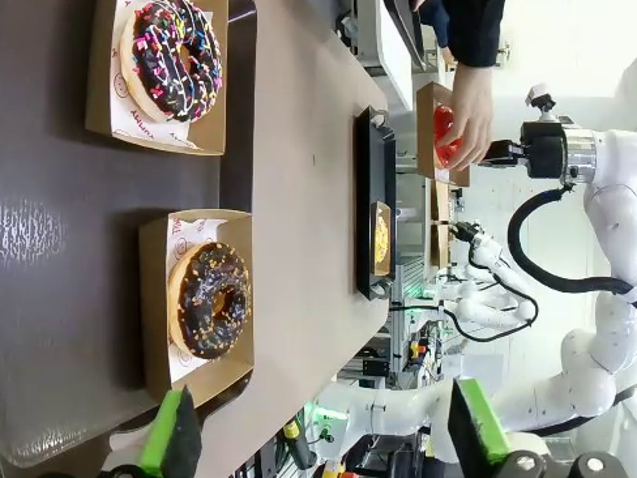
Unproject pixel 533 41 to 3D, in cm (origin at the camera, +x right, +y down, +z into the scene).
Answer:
(220.1, -205.4, 424.3)

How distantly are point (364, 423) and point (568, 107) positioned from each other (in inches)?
163.94

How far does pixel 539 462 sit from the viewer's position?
0.094m

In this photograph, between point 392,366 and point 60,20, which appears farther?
point 392,366

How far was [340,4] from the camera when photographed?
12.599ft

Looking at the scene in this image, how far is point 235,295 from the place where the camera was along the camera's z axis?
0.386 meters

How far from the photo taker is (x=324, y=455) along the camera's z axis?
109.6 centimetres

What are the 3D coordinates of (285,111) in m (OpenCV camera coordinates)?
(-0.042, -0.159, 0.575)

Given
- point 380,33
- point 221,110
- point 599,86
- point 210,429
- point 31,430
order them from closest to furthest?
point 31,430
point 221,110
point 210,429
point 380,33
point 599,86

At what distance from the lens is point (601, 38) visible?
3865 mm

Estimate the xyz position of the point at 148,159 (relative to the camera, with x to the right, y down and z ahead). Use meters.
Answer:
(-0.126, -0.058, 0.331)

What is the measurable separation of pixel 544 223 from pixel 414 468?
2604 millimetres

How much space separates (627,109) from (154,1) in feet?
14.625

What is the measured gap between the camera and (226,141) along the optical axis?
1.404 ft

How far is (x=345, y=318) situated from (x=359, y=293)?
10.5 centimetres

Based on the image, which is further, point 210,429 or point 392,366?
point 392,366

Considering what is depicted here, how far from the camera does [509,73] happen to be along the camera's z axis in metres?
4.337

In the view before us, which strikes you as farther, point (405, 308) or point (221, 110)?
point (405, 308)

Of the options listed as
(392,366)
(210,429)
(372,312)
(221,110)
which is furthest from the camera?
(392,366)

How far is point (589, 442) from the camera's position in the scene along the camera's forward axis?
11.821 feet

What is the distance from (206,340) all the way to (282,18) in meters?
0.416

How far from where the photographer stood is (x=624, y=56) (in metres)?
3.680

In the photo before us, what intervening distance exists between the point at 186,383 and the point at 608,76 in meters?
4.859
